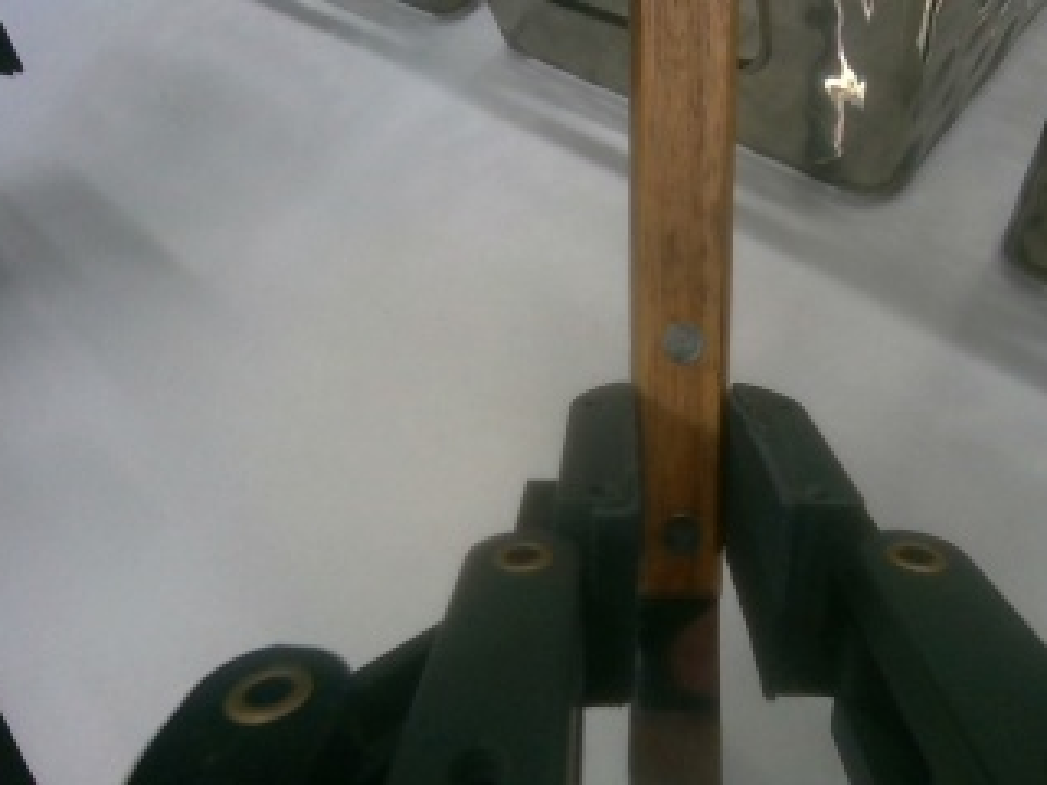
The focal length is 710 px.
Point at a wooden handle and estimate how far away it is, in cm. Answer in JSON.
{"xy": [662, 103], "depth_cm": 8.6}
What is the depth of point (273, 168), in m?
0.25
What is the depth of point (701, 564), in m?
0.09
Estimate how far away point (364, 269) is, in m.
0.22
